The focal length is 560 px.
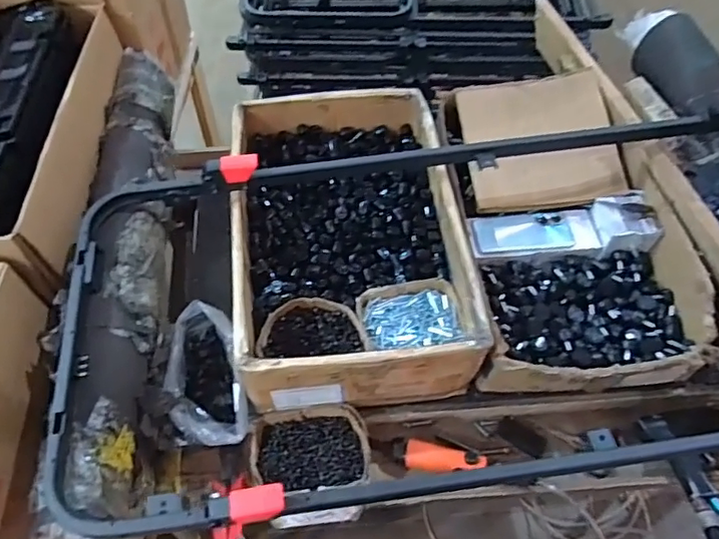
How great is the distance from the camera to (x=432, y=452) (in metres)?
0.851

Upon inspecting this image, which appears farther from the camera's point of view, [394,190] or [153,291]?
[394,190]

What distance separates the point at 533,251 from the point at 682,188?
0.251 m

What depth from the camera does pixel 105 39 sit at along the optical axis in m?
0.988

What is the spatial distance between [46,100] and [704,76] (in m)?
1.151

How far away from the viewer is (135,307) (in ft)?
2.540

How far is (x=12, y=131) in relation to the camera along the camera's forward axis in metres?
0.784

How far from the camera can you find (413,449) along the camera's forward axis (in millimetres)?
858

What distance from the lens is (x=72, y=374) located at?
2.211ft

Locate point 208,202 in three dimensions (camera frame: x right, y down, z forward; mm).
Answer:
(-313, -138, 1127)

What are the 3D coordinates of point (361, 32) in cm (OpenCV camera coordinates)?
(0.3, -72.7, 169.3)

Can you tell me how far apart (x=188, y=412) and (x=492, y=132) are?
0.743 meters

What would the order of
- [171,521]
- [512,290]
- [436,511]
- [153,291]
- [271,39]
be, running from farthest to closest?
[271,39], [436,511], [512,290], [153,291], [171,521]

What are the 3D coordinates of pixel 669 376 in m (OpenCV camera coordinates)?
(0.442, 0.152, 0.844)

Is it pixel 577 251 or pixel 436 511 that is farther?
pixel 436 511

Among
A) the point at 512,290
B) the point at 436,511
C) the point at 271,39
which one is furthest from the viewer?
the point at 271,39

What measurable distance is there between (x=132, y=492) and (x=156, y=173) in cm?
48.5

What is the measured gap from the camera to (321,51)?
5.585ft

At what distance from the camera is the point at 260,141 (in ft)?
3.383

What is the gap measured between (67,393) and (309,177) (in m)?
0.538

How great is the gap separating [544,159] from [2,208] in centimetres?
90.1

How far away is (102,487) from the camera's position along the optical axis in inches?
25.47

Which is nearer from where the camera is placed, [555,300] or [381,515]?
[555,300]
